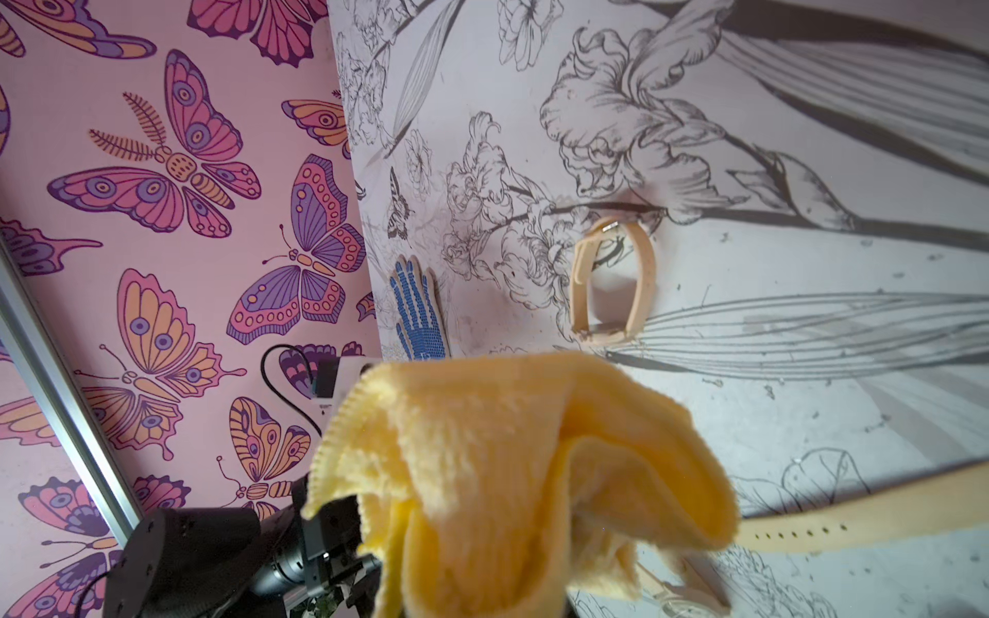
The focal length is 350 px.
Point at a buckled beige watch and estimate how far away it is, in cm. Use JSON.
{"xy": [613, 333], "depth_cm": 20.4}
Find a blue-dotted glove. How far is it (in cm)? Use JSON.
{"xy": [420, 329], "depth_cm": 43.6}
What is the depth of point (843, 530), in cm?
14.1
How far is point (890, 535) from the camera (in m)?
0.13
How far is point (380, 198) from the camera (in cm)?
44.9
